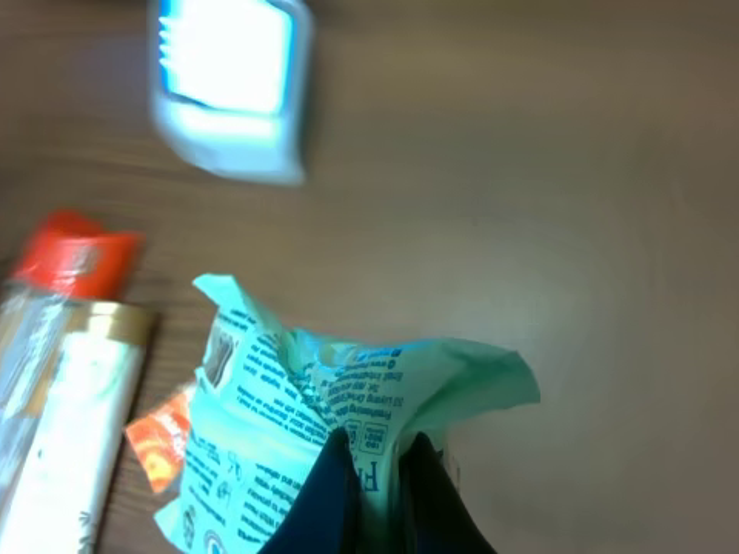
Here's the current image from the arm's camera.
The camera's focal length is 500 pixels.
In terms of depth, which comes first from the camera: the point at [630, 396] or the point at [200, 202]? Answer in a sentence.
The nearer to the camera, of the point at [630, 396] and the point at [200, 202], is the point at [630, 396].

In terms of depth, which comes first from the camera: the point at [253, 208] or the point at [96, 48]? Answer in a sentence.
The nearer to the camera, of the point at [253, 208] and the point at [96, 48], is the point at [253, 208].

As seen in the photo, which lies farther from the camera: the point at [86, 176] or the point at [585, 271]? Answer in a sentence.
When the point at [86, 176] and the point at [585, 271] are compared by camera distance, the farther is the point at [86, 176].

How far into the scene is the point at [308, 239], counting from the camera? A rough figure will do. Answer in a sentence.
Seen from the camera, the point at [308, 239] lies at a depth of 39cm.

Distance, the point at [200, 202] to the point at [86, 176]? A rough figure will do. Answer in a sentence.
The direct distance between the point at [200, 202] and the point at [86, 176] works out to 11cm.

